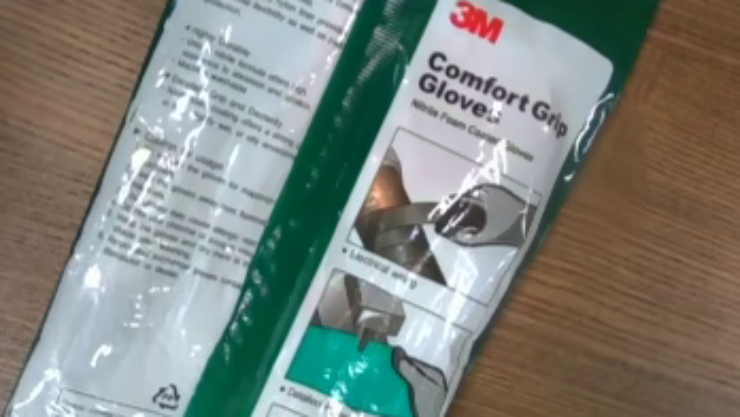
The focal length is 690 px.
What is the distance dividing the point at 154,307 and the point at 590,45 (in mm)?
160

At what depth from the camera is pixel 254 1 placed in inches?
8.09

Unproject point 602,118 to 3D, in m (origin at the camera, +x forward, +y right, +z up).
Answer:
(0.229, 0.077, 0.030)

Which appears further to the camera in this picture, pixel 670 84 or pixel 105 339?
pixel 670 84

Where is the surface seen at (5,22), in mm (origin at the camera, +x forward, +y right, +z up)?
(213, -111, 57)

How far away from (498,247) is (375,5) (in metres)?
0.08

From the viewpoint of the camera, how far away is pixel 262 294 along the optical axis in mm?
211

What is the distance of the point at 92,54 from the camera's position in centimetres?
21.6

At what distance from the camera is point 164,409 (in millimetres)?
211

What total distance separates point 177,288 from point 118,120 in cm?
5.6

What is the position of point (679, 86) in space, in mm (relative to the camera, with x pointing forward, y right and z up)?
(231, 104, 41)

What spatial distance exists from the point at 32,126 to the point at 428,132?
12.2 centimetres

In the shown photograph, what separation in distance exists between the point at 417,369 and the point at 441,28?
10.4 cm

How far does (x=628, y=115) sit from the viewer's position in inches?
9.06

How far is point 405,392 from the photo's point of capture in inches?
8.42

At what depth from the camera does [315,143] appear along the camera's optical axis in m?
0.21

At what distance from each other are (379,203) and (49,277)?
0.351 feet

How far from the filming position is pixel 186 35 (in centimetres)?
20.6

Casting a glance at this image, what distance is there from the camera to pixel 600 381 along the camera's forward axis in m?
0.23

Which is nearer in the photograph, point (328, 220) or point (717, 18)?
point (328, 220)
